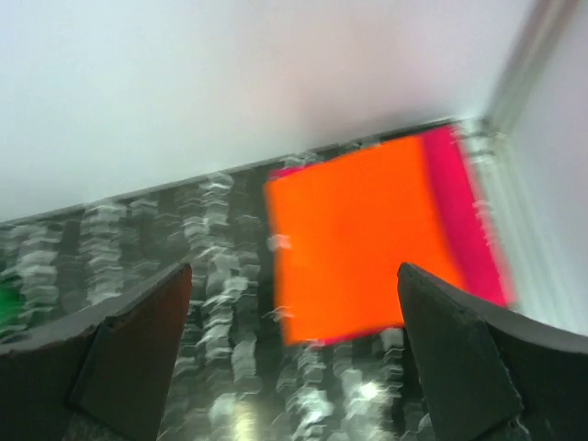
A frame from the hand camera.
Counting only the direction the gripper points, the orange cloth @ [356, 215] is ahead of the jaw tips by 21.4 cm.
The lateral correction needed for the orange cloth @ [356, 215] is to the right.
